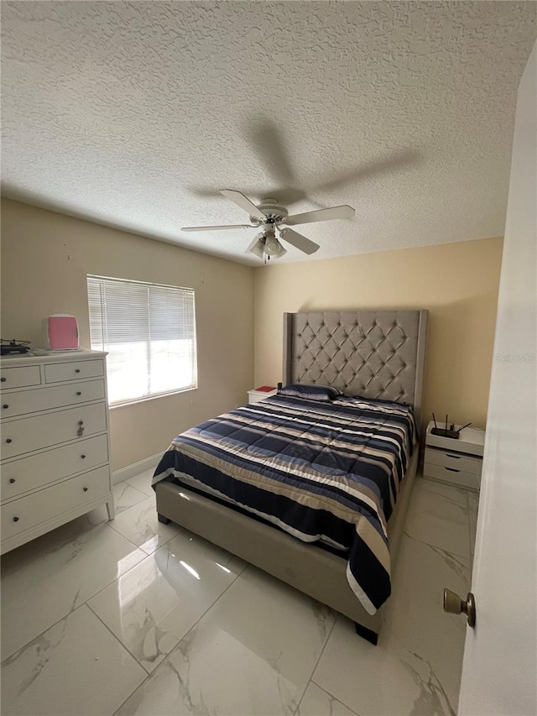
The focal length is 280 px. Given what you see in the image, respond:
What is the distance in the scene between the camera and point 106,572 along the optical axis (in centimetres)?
182

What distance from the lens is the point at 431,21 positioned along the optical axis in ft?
2.74

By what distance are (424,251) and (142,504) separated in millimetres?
3822

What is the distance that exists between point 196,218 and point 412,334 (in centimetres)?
248

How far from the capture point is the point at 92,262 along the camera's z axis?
2.50 m

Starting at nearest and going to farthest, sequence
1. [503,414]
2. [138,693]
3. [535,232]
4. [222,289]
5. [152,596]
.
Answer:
1. [535,232]
2. [503,414]
3. [138,693]
4. [152,596]
5. [222,289]

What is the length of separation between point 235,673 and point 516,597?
1.52 meters

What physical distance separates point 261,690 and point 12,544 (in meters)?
1.70

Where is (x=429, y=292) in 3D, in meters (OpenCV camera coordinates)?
(1.78, -0.72, 3.11)

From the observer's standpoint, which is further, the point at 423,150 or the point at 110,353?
the point at 110,353

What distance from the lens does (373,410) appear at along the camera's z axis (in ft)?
9.57

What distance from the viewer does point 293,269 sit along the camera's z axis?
3938 millimetres

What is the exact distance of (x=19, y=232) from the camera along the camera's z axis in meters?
2.08

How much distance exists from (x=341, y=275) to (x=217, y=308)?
1.67 m

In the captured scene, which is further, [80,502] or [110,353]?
[110,353]

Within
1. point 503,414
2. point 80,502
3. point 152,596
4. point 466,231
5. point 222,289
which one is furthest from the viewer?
point 222,289

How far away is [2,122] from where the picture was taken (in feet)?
4.11

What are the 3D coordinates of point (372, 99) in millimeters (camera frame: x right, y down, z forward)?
(416, -1039, 1128)

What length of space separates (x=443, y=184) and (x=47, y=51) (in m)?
2.03

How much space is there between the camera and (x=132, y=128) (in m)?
1.30

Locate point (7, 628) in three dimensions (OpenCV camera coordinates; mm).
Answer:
(-1382, 1429, 1484)

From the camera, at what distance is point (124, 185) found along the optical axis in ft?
6.04

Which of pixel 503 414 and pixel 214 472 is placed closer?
pixel 503 414
